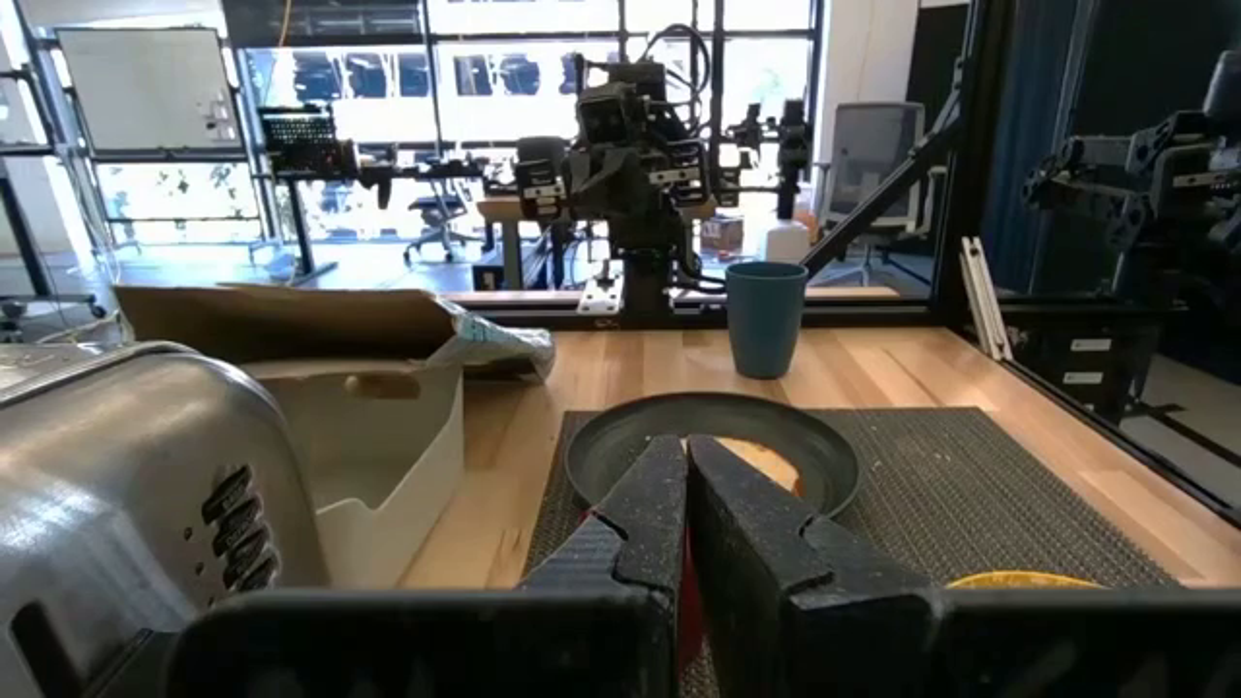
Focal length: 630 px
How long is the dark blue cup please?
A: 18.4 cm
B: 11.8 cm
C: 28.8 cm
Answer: B: 11.8 cm
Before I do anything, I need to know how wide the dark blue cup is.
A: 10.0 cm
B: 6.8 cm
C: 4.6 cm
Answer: B: 6.8 cm
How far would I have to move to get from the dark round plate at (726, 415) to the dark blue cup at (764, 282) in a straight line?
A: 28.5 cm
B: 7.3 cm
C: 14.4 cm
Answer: C: 14.4 cm
